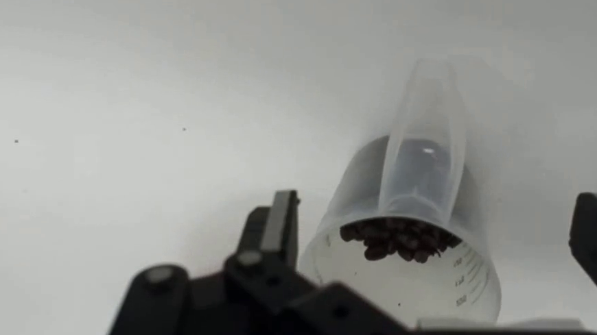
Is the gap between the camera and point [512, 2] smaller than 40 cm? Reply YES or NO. YES
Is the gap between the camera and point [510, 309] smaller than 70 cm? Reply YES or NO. YES
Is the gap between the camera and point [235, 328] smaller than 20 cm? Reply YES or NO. YES
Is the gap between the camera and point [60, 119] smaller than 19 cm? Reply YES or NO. NO
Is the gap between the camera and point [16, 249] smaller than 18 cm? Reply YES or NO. NO
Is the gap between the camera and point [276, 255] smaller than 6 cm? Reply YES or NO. NO
